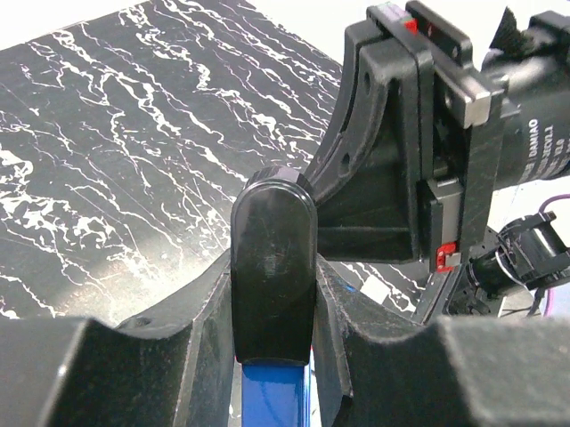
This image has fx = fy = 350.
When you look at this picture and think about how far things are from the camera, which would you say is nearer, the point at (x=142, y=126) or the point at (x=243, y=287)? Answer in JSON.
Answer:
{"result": "point at (x=243, y=287)"}
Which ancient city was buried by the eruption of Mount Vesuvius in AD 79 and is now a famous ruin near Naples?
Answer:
The city was Pompeii.
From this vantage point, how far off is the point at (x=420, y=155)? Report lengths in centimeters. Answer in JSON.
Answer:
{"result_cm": 12.5}
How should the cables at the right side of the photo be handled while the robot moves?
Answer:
Keep them clear of the moving parts so they don't snag or get pulled.
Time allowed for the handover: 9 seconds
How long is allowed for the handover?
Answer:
9 seconds
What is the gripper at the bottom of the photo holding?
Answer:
A black and blue object
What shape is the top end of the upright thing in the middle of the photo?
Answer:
Its top end is rounded, with smooth curved corners.
